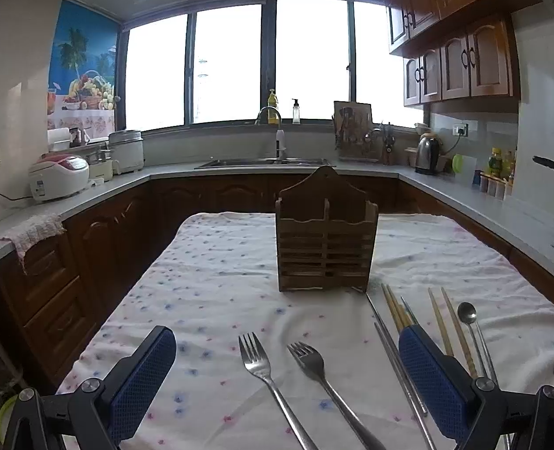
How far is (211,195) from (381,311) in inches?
50.48

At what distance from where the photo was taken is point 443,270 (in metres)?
0.455

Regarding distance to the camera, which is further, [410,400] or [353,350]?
[353,350]

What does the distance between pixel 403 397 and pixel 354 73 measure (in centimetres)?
219.1

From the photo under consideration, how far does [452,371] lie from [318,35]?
2.341 meters

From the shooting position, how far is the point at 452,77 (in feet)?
3.571

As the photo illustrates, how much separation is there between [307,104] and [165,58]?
1.295m

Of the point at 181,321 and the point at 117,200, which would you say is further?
the point at 117,200

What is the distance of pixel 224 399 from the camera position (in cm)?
22.5

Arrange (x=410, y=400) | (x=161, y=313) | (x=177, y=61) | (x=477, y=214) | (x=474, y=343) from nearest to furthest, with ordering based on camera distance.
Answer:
(x=410, y=400), (x=474, y=343), (x=161, y=313), (x=477, y=214), (x=177, y=61)

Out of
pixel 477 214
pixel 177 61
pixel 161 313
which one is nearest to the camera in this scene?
pixel 161 313

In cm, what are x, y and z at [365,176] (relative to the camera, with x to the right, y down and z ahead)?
(47.7, -26.9, 141.4)

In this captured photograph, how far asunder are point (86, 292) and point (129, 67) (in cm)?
202.8

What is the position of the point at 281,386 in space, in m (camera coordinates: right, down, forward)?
(0.004, 0.164, 0.241)

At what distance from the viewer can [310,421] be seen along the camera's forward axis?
0.199 meters

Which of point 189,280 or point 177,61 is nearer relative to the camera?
point 189,280

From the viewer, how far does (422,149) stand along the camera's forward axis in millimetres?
1401

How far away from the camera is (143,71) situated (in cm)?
189.6

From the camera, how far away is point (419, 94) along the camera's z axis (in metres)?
1.527

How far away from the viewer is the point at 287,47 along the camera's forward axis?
182.5 centimetres

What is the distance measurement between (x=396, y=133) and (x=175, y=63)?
1878mm

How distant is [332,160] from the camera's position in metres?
1.798

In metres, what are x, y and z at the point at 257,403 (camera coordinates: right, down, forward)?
(-0.021, 0.171, 0.221)
